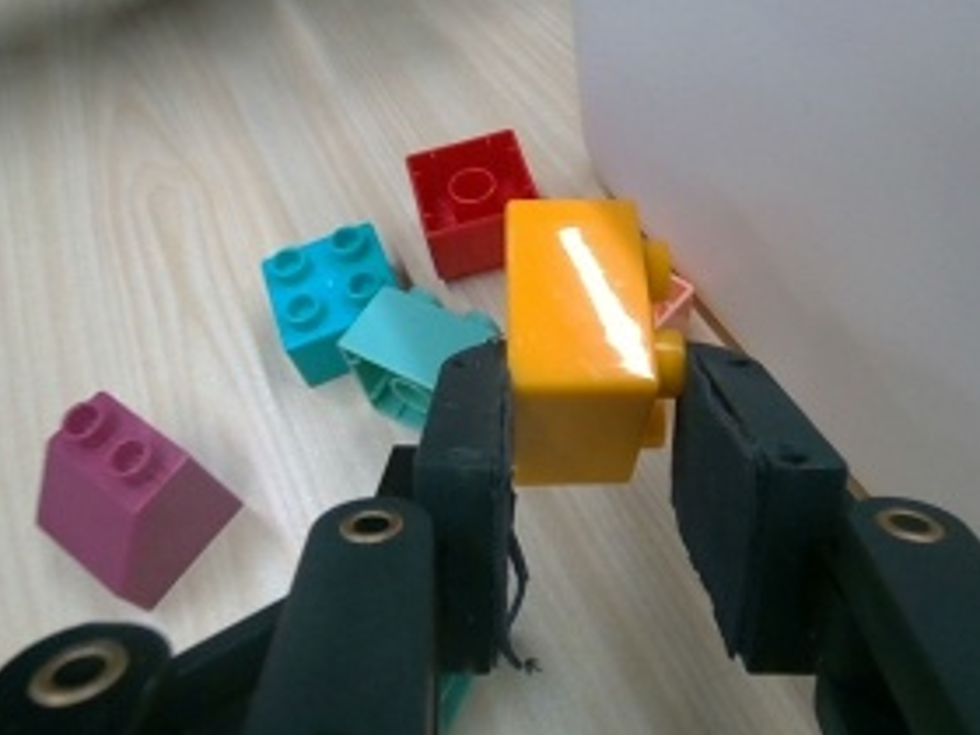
Prompt: What's the minimum gripper opening that fits around the magenta brick at <134, 505> in millimetres? Digits only.
Response: 40

Prompt: I'd like to know the distance between the small orange plastic building block at <593, 362> and the magenta brick at <134, 505>. [millimetres] Digits only.
Response: 111

Prompt: Tell me the distance from the viewpoint to the magenta brick at <134, 505>. [millimetres] Digits only.
Response: 156

